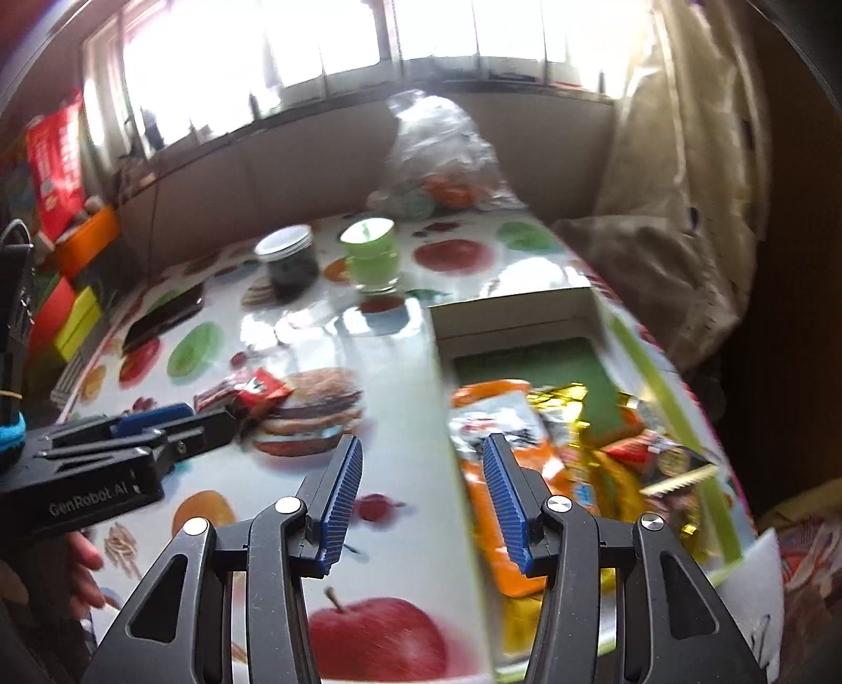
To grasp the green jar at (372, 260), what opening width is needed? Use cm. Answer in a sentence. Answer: The green jar at (372, 260) measures 5.4 cm across.
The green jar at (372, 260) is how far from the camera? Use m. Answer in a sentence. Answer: The green jar at (372, 260) has a depth from the camera of 0.309 m.
